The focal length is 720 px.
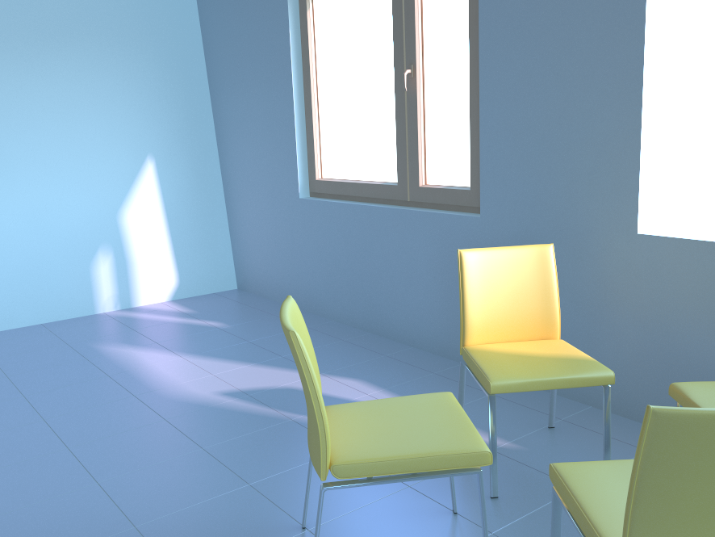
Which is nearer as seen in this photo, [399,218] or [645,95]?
[645,95]

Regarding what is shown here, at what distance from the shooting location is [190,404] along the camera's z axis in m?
3.05

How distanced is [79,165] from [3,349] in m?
1.26

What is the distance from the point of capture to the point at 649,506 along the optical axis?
3.94 feet

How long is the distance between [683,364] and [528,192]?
0.89m

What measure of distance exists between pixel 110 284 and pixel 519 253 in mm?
3069

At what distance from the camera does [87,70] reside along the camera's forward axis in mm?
4555

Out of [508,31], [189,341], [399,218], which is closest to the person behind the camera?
[508,31]

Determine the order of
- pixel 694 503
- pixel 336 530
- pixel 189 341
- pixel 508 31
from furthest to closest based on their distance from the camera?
pixel 189 341 → pixel 508 31 → pixel 336 530 → pixel 694 503

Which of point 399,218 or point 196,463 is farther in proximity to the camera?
point 399,218

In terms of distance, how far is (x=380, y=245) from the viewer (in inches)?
149

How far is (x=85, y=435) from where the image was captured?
278 cm

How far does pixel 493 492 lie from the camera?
220 cm

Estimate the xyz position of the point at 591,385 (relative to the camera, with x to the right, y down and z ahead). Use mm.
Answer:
(703, 352, 2169)

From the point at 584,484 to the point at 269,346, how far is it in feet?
8.12

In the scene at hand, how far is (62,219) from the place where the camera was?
4467 mm

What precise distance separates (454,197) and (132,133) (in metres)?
2.45

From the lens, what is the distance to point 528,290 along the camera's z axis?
8.27 ft

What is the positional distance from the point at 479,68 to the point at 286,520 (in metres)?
1.99

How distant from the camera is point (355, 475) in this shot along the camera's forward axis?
5.53 feet

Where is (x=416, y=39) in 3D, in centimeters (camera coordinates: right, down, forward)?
(28, -109, 341)

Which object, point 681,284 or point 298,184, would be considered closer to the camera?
point 681,284

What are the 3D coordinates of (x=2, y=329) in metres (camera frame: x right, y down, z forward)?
(-2.18, 0.38, 4.34)
